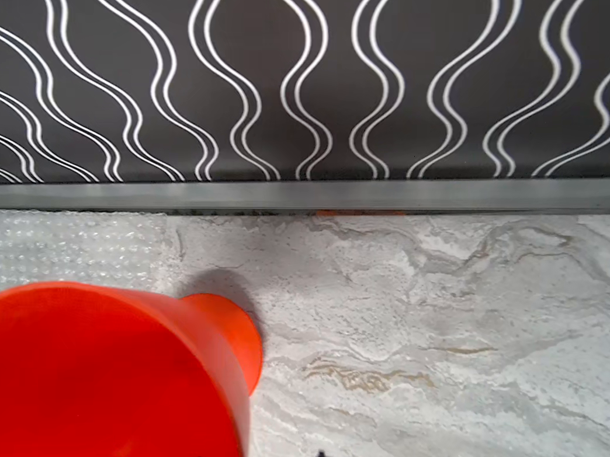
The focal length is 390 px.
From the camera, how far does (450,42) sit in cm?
20.9

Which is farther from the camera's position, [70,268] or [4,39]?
[70,268]

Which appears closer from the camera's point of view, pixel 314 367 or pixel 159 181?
pixel 314 367

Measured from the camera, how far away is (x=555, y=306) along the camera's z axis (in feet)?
0.796

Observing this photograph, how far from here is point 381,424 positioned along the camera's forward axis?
0.737 ft

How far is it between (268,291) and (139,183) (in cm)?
13.4

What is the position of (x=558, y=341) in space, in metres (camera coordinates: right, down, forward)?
(0.143, 0.061, 0.235)

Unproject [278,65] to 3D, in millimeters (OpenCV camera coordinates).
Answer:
(-16, -82, 223)

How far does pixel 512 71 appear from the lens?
22.0cm

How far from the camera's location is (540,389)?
0.226 metres

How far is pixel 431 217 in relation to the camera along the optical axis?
0.885 feet

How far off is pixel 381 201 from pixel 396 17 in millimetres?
110

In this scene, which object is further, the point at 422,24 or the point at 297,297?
the point at 297,297

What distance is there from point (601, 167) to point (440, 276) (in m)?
0.118

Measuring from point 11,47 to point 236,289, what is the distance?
186 mm

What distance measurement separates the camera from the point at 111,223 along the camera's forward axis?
28.9 centimetres

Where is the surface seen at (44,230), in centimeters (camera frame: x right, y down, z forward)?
(-20.6, 0.2, 29.2)

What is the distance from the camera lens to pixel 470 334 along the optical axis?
240mm

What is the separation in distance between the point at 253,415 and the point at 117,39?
21.4cm

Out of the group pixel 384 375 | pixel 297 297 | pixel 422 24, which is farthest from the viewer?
pixel 297 297

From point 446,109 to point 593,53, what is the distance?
0.067 m

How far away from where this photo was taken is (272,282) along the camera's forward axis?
0.262m

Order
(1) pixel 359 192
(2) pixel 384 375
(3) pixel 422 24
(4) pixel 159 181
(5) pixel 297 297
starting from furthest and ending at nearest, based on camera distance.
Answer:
(4) pixel 159 181 > (1) pixel 359 192 > (5) pixel 297 297 > (2) pixel 384 375 > (3) pixel 422 24
